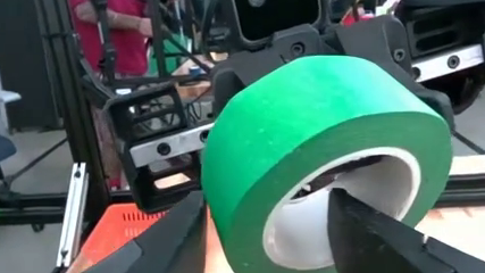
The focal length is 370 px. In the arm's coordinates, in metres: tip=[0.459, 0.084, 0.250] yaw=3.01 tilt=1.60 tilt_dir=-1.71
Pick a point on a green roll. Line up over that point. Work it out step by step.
Green roll: pixel (326, 114)
Going straight down, the gripper lands at: (277, 236)
Gap right in the picture: about 0.012 m
Gap up in the picture: about -0.018 m (measured parallel to the ground, though from here the point appears above the landing spot)
Picture right, in the arm's axes = (cos(yaw), sin(yaw)) = (cos(3.01), sin(3.01)) = (-0.991, 0.131)
Picture up, in the arm's axes = (-sin(yaw), cos(yaw)) = (-0.131, -0.991)
Move = gap right * picture right + gap up * picture up = 0.012 * (-0.991, 0.131) + (-0.018) * (-0.131, -0.991) = (-0.010, 0.019) m
New position = tip + move = (0.459, 0.084) + (-0.010, 0.019) = (0.449, 0.103) m
Length of the move = sqrt((-0.010)^2 + 0.019^2) = 0.021 m
Lined up before the move (within 0.02 m)? 0.021 >= 0.02, so no
